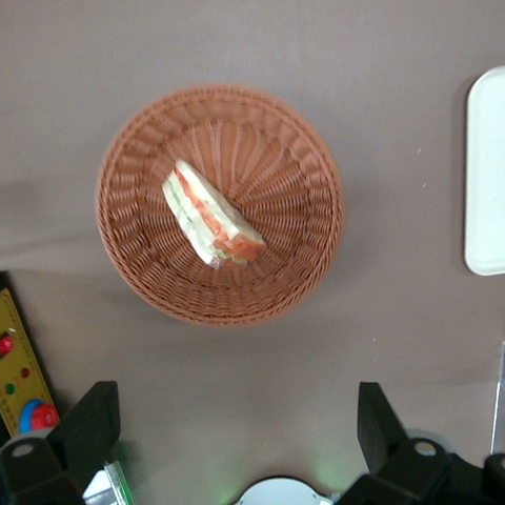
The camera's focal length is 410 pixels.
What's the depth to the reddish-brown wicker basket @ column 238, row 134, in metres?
Around 0.497 metres.

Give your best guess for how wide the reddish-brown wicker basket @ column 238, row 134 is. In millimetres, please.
I'd estimate 291 millimetres.

